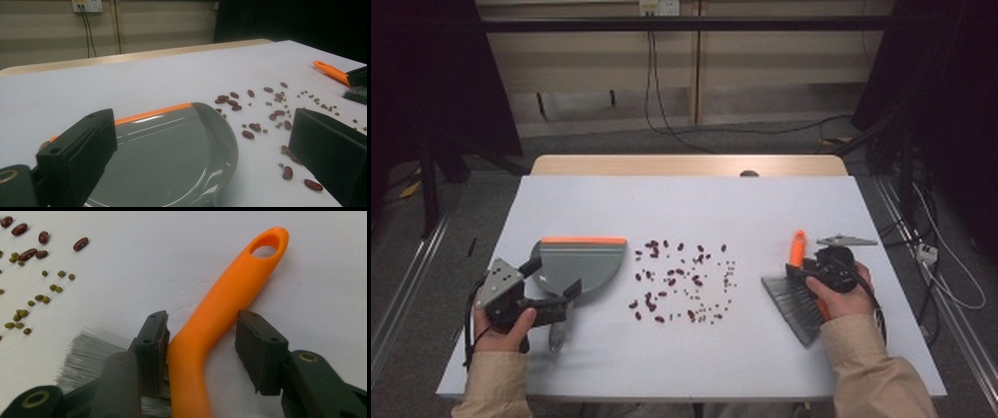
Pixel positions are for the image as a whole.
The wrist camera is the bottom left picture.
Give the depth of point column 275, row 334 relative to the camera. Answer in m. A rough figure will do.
0.07 metres

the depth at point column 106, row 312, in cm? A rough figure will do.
13 centimetres

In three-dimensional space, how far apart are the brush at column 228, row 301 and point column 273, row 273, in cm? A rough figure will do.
6 centimetres

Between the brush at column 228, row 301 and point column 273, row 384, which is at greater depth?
the brush at column 228, row 301

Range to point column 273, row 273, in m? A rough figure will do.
0.13 metres

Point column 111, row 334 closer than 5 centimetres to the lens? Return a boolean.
false

